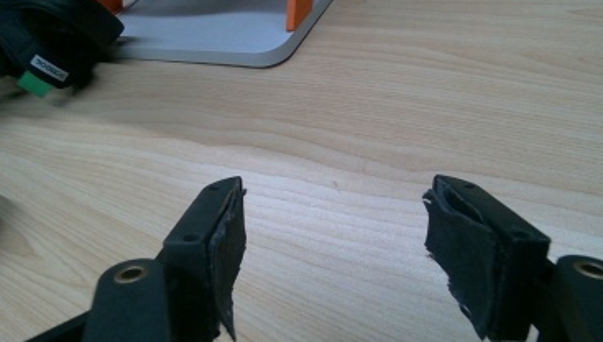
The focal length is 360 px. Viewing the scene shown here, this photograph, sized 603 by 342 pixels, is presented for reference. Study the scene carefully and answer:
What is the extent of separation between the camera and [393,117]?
0.22 m

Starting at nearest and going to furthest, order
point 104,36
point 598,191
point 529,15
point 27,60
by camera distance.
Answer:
point 598,191 < point 529,15 < point 27,60 < point 104,36

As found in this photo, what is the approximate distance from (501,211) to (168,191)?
0.19 m

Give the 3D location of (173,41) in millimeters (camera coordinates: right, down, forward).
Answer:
(-116, -117, 327)

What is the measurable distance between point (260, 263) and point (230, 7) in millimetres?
270

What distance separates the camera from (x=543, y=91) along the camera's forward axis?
208 millimetres

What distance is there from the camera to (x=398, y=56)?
0.26 meters

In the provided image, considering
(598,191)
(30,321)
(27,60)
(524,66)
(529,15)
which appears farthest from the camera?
(27,60)

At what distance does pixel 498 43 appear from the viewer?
0.24 m

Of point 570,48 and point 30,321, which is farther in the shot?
point 570,48

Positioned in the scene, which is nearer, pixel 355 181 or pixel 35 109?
pixel 355 181

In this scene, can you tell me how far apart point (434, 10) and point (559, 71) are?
4.38 inches

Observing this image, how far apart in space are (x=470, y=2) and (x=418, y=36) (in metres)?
0.06

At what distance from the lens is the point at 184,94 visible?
0.29m

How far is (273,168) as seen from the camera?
0.21 metres

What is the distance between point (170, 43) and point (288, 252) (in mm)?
243

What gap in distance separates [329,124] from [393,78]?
0.06 metres

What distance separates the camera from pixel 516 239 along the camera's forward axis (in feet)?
0.22

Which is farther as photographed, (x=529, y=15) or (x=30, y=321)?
(x=529, y=15)

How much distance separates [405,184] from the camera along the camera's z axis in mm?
188

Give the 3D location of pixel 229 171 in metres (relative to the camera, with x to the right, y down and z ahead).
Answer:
(-0.045, 0.001, 0.222)

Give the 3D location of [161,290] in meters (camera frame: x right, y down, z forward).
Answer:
(-0.024, 0.020, 0.061)

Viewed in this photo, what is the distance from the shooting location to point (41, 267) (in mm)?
206
